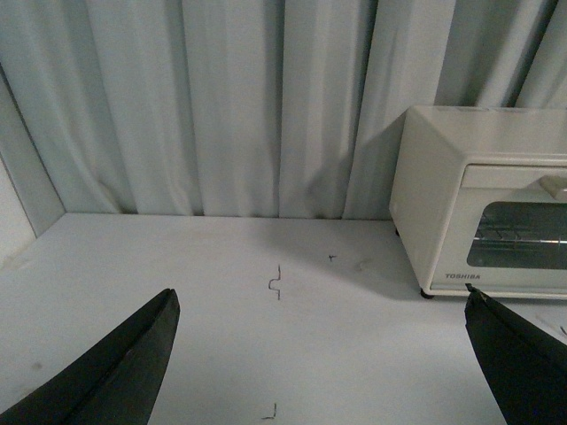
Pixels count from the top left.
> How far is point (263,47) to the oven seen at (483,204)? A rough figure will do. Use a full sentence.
Measured point to point, point (263,47) and the oven seen at (483,204) are 13 inches apart.
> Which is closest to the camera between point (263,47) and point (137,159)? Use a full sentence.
When point (263,47) and point (137,159) are compared by distance to the camera, the closer is point (263,47).
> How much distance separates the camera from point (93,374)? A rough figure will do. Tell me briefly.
Measured from the camera, point (93,374) is 3 inches away.
